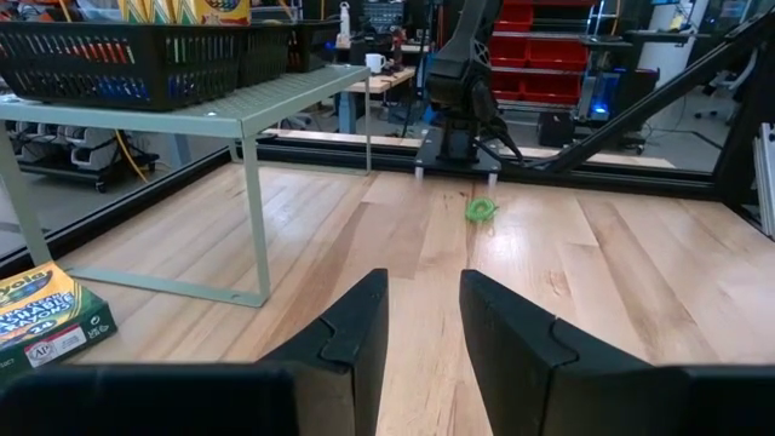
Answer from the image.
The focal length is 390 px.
Prompt: Pushed sideways the short way to the frame's border, which border does the box at (57, 321) hit, right or left?
Response: Left

Prompt: With the least rotation, the arm should get the box at (57, 321) off the edge of the image. Should the camera yaw left or right?
Response: Right

